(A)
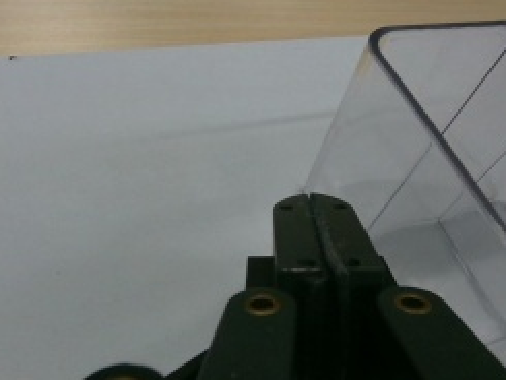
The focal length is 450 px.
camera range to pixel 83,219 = 16.4 cm
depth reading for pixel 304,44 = 25.3 cm
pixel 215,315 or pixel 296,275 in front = Pixel 296,275
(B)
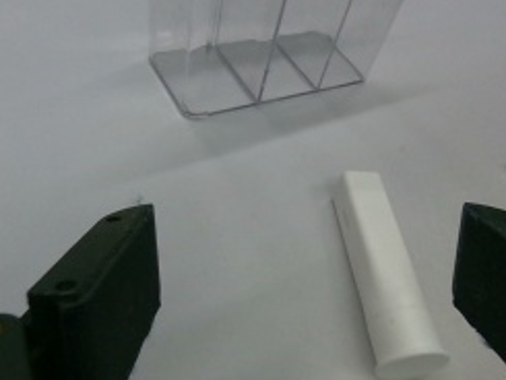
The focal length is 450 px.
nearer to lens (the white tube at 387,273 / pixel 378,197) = The white tube at 387,273
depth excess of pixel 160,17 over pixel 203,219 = 3.1 cm
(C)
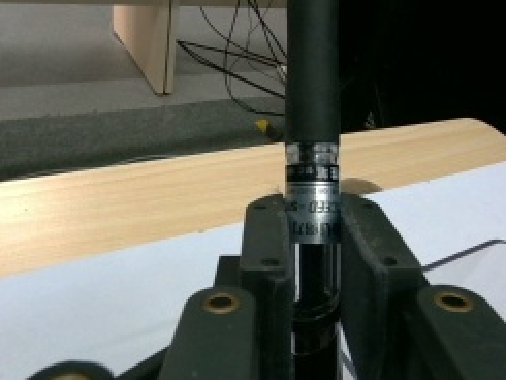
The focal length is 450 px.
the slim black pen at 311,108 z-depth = 10.9 cm
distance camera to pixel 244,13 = 204.6 cm
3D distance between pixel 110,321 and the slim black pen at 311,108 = 16.2 cm
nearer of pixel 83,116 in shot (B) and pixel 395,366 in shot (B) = Pixel 395,366 in shot (B)
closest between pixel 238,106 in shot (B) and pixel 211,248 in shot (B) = Pixel 211,248 in shot (B)
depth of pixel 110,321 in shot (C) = 22.0 cm
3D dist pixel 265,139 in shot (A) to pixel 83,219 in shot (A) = 8.5 cm
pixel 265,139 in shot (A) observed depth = 20.5 cm
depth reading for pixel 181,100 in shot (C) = 170.5 cm
